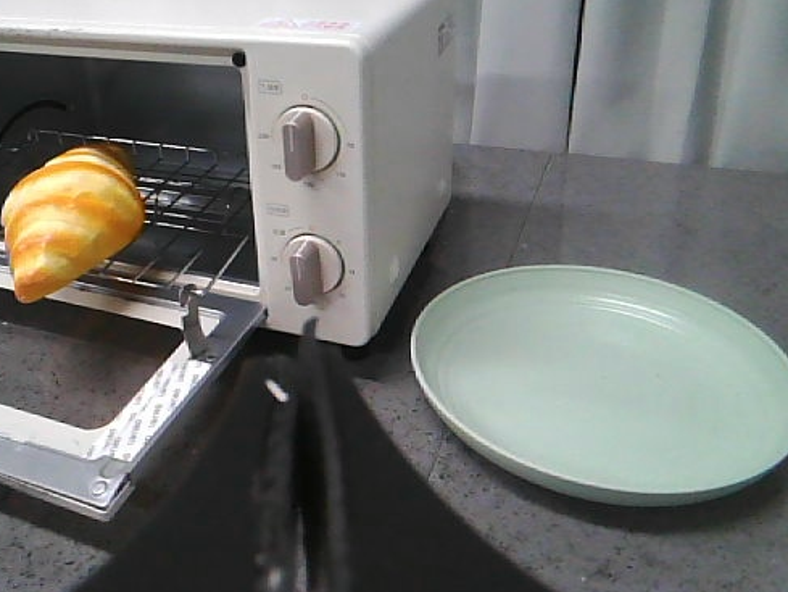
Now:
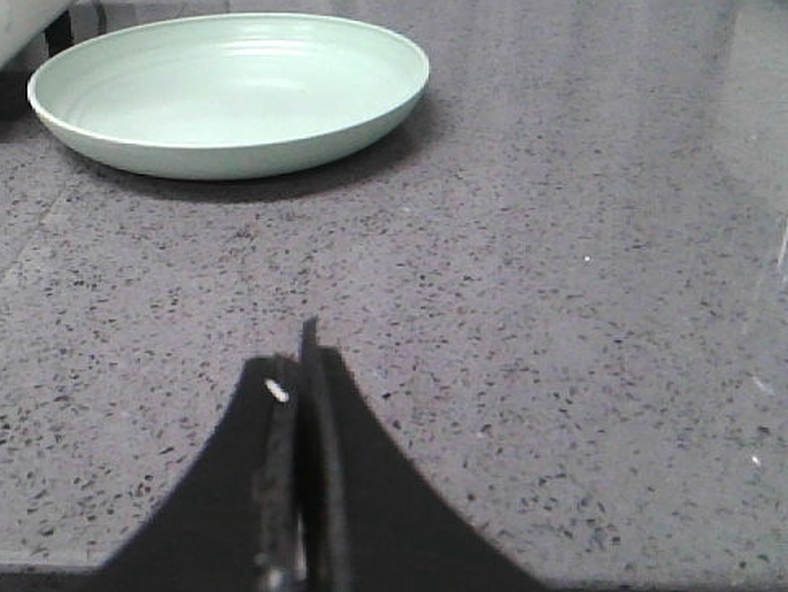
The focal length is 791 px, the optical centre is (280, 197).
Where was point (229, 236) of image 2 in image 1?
[591, 570]
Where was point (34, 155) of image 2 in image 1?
[407, 406]
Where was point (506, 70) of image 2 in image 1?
out of view
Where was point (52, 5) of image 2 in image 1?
[423, 240]
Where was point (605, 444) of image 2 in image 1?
out of view
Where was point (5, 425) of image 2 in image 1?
out of view
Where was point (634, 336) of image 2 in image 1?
out of view
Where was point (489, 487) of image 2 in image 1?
out of view
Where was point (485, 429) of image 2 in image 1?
out of view
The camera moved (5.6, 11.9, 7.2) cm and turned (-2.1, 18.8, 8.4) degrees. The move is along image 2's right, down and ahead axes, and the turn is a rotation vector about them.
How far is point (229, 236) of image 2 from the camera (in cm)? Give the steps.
Match in image 1: (591, 570)
Lens distortion: small
Corrected for the turn = (591, 570) rotated by (2.1, -18.8, -8.4) degrees = (359, 482)
Disparity in y = 482 - 236 = 246 px
Pixels from centre = 482 - 197 = 285 px
Depth = (focal length * move down - pixels from centre * move ahead) / disparity = (791 * 11.9 - 285 * 7.2) / 246 = (9412.9 - 2052) / 246 = 7360.9 / 246 = 29.9 cm
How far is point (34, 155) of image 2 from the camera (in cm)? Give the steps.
Match in image 1: (407, 406)
Lens distortion: small
Corrected for the turn = (407, 406) rotated by (2.1, -18.8, -8.4) degrees = (173, 373)
Disparity in y = 373 - 155 = 218 px
Pixels from centre = 373 - 197 = 176 px
Depth = (focal length * move down - pixels from centre * move ahead) / disparity = (791 * 11.9 - 176 * 7.2) / 218 = (9412.9 - 1267.2) / 218 = 8145.7 / 218 = 37.4 cm
